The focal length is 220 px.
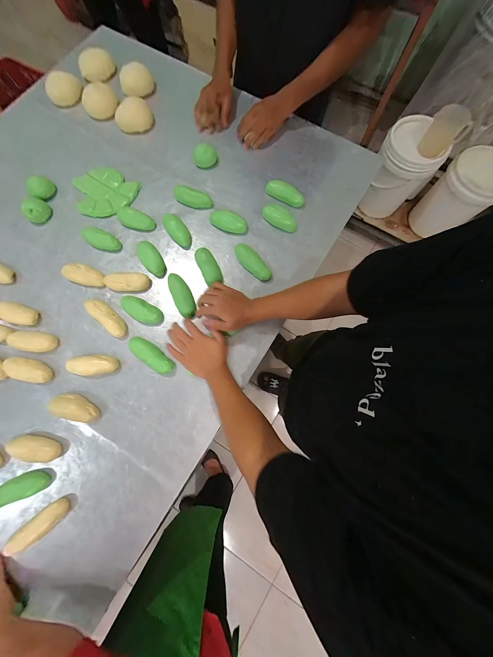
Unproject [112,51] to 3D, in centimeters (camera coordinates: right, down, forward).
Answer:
(-44.6, -92.4, 71.9)

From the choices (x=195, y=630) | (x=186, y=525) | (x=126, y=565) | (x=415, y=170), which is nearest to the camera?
(x=126, y=565)

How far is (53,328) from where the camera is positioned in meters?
0.528

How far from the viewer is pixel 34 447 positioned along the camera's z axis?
45.5cm

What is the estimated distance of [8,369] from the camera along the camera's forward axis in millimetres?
474

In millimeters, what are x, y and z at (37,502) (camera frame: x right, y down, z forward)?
(-442, 368, 457)

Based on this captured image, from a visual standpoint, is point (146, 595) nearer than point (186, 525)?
Yes

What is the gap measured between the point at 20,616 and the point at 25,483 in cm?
20.4

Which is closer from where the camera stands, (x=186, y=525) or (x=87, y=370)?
(x=87, y=370)

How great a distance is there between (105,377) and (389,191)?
1.590 metres

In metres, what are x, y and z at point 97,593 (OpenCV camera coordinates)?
(-0.298, 0.529, 0.430)

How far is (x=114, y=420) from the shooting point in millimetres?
484

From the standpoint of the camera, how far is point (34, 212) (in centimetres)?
56.5

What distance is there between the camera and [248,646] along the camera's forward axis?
3.537 ft

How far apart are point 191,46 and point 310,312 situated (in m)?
2.190

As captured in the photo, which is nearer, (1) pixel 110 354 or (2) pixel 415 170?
(1) pixel 110 354

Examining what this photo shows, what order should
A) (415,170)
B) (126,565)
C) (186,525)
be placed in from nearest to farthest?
(126,565), (186,525), (415,170)

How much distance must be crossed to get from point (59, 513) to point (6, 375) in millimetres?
316

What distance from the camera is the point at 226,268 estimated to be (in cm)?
55.3

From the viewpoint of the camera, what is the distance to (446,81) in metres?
0.935

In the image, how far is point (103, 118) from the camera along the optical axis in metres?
0.657

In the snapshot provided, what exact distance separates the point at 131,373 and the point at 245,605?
1.561 meters

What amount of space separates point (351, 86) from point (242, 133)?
1.710 m
